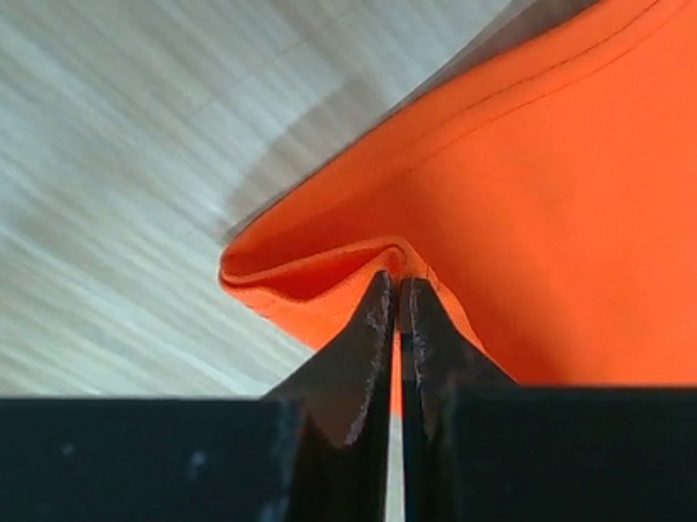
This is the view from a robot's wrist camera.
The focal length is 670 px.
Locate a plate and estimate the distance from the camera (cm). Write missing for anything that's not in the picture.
missing
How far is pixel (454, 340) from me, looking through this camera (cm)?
10 cm
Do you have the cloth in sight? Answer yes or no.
yes
